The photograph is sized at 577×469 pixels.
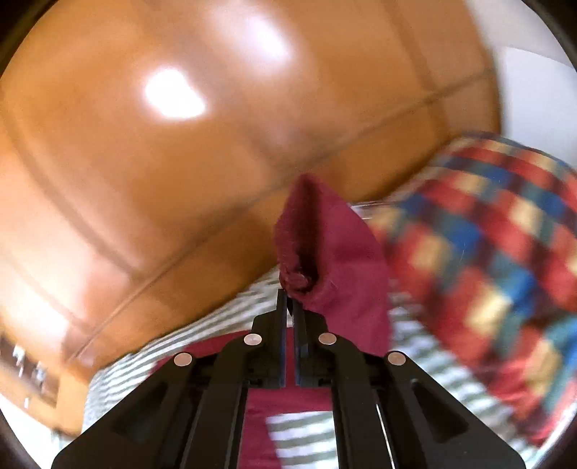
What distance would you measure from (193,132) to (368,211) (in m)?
0.340

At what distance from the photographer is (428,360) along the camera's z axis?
0.206 m

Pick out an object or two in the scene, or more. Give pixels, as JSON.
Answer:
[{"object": "multicoloured plaid blanket", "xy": [487, 253]}]

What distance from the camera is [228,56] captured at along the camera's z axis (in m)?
0.249

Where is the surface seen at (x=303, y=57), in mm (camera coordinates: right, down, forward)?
(23, -307, 276)

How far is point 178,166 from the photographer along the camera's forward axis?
13.30 inches

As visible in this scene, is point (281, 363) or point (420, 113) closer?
point (281, 363)

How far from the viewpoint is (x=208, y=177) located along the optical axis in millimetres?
366

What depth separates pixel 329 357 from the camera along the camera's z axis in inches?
2.90

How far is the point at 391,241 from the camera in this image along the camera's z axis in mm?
311

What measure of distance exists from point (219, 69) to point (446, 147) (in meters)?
0.525

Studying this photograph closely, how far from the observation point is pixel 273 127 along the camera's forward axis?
342 millimetres

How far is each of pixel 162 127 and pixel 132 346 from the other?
71.9 centimetres

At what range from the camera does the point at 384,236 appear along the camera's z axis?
32.5 cm

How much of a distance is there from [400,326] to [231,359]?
25.5 centimetres

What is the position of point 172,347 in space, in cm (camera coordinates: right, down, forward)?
(-30.1, 26.8, 47.2)

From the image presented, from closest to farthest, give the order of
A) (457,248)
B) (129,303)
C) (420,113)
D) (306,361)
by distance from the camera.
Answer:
(306,361), (457,248), (420,113), (129,303)

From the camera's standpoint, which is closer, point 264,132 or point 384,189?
point 264,132
